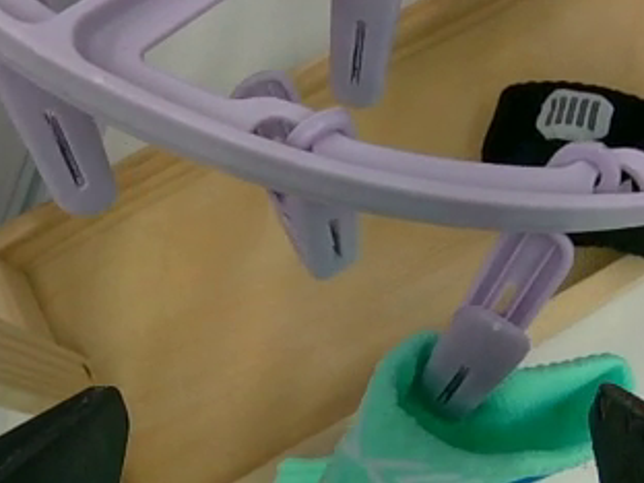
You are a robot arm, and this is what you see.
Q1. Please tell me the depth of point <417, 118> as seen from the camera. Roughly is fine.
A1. 58 centimeters

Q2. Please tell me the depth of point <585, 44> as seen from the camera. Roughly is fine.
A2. 59 centimeters

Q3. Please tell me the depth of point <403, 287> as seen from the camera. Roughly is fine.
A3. 55 centimeters

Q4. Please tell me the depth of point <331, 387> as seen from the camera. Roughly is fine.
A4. 53 centimeters

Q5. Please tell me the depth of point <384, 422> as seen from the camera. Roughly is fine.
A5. 18 centimeters

